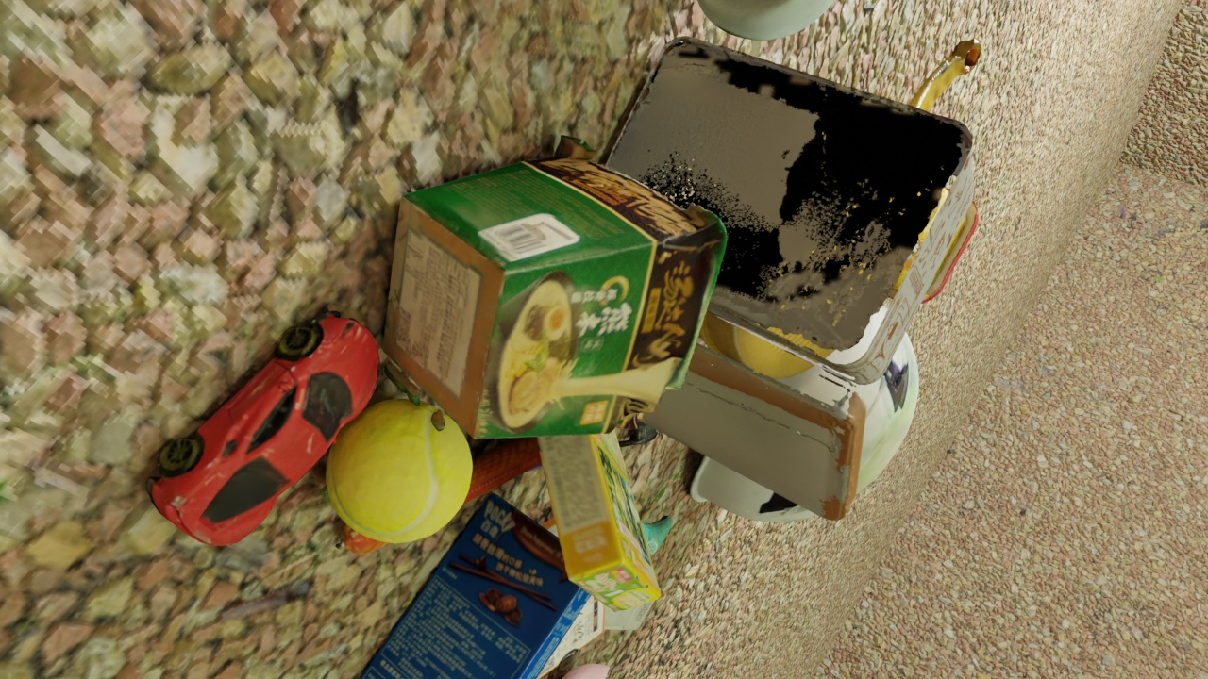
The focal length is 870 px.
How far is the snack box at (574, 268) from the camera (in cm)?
38.9
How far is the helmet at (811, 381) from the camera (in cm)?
81.6
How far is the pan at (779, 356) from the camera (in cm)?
66.2
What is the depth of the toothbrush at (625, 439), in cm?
60.3
